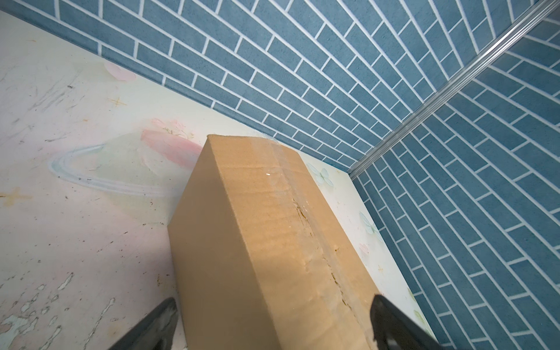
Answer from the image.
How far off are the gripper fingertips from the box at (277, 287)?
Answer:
3.4 centimeters.
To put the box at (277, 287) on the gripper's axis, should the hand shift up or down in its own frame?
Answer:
Down.
